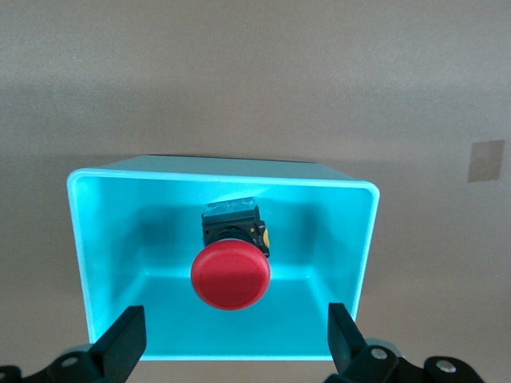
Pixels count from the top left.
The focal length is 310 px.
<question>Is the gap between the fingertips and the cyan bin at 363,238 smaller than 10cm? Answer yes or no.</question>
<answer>yes</answer>
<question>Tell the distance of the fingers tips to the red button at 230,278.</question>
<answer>2.8cm</answer>
